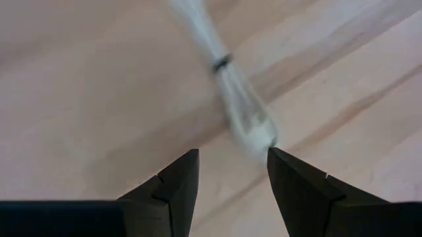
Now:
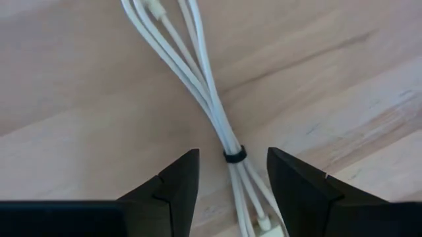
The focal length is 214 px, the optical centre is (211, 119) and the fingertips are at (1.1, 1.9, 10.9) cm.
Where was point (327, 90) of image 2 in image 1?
[292, 10]
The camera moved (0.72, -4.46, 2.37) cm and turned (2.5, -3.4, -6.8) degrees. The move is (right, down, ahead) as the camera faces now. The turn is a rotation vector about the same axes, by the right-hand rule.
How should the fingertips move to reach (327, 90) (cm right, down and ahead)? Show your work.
In image 1: (292, 10)
Lens distortion: small
Without the rotation = (292, 10) rotated by (-2.5, 3.4, 6.8) degrees = (317, 30)
Parallax in y = 30 - 90 = -60 px
Pixels from centre = 30 - 119 = -89 px
Depth = (focal length * move down - pixels from centre * move ahead) / parallax = (214 * (-4.46) - (-89) * 2.37) / (-60) = (-954.44 - (-210.93)) / (-60) = -743.51 / (-60) = 12.4 cm
Right of the camera = (x - centre x) * depth / focal length = (327 - 211) * 12.4 / 214 = 6.7 cm
Down from the camera = (y - centre y) * depth / focal length = (90 - 119) * 12.4 / 214 = -1.7 cm
From the fingertips = (right, down, depth) - fingertips = (6.7, -1.7, 12.4) - (1.1, 1.9, 10.9) = (5.6, -3.6, 1.5) cm
Between the fingers? no
